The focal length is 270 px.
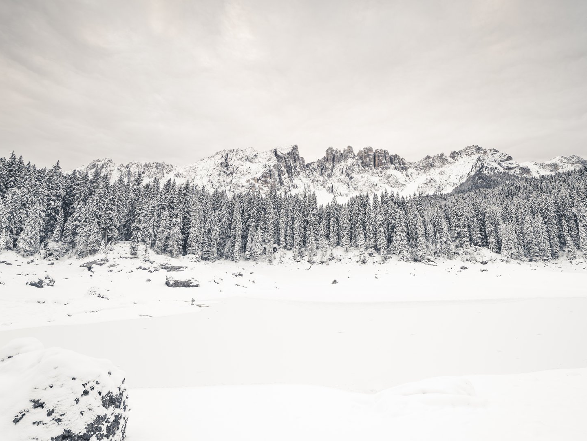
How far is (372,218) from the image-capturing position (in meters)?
69.7

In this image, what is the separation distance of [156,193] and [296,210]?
33.7m

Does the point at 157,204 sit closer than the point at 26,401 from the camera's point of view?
No

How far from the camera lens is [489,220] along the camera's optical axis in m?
65.0

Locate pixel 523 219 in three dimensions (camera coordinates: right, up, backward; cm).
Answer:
(5967, 16, -6214)

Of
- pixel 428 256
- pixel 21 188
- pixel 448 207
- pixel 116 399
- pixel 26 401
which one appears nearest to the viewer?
pixel 26 401

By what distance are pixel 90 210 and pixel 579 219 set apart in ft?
339

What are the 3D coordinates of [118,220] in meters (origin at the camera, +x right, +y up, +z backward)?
(-33.08, -0.04, -57.30)

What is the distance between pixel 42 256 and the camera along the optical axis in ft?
163

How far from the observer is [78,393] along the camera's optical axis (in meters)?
5.42

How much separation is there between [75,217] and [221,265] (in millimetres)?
26736

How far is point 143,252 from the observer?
54526 millimetres

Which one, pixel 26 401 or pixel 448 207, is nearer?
pixel 26 401

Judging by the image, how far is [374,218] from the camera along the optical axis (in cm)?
6938

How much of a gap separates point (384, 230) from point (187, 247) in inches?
1818

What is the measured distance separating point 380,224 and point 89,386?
66419mm

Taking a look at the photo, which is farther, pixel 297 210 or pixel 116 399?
pixel 297 210

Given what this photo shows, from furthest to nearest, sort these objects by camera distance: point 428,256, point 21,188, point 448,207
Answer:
1. point 448,207
2. point 428,256
3. point 21,188

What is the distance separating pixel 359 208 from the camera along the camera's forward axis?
77.5 metres

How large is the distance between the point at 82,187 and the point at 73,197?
3.50 meters

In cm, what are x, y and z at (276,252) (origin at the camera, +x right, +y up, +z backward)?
(-353, -833, -7042)

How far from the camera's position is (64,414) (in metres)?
5.17

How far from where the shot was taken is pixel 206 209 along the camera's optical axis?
69.0 m
